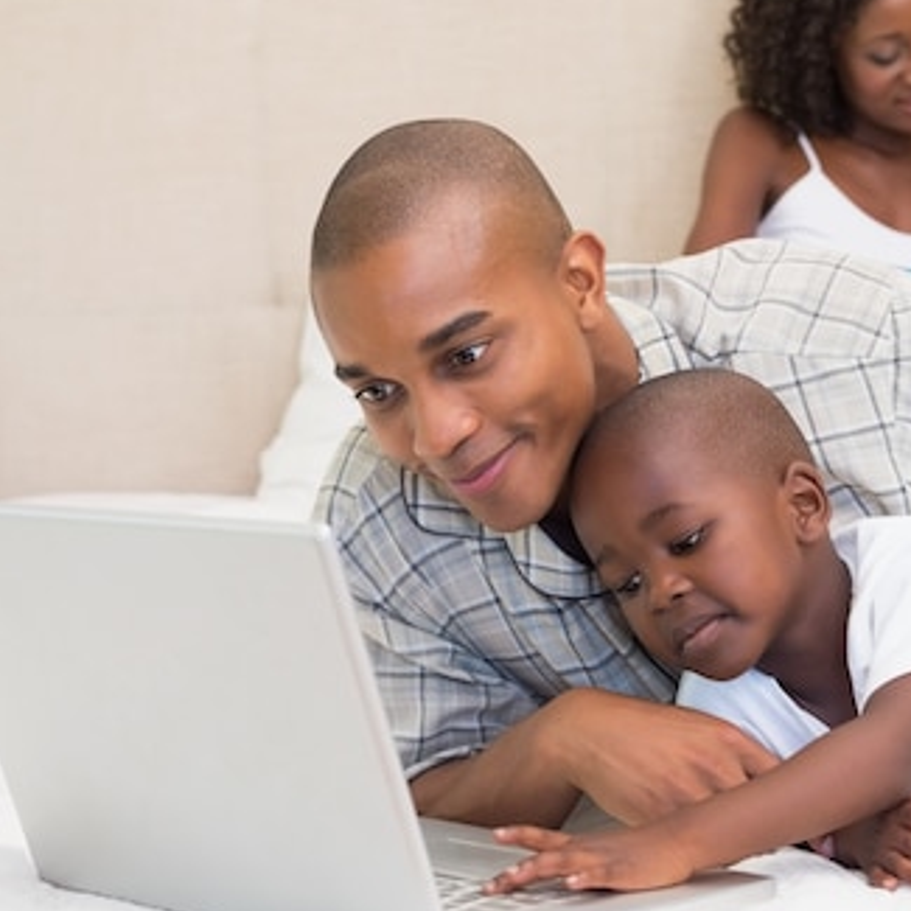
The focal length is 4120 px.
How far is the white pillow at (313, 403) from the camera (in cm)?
341.9
